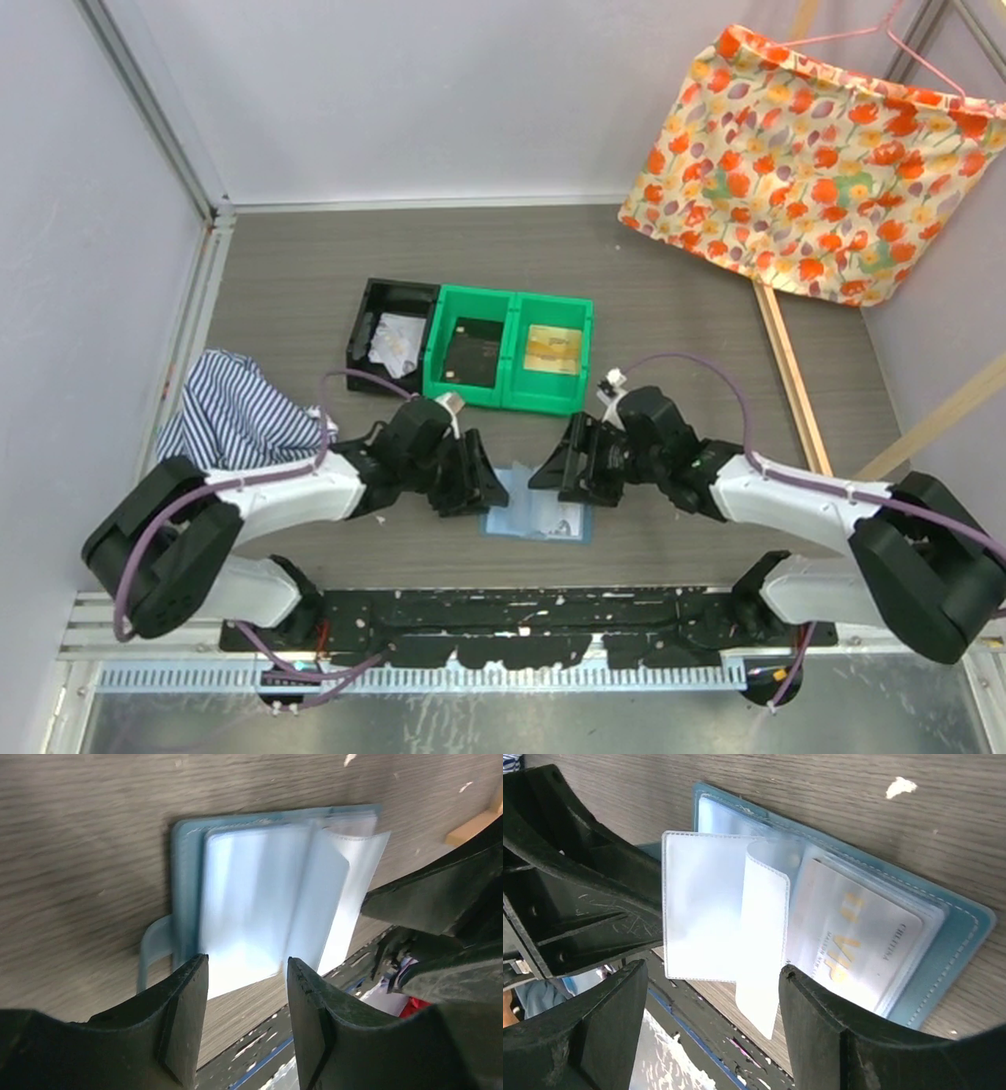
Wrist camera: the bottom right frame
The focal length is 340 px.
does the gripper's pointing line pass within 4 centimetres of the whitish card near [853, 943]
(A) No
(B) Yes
A
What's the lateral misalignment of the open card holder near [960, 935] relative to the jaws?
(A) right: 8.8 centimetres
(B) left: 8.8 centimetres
A
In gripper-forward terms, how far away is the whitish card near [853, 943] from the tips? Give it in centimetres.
0.8 centimetres
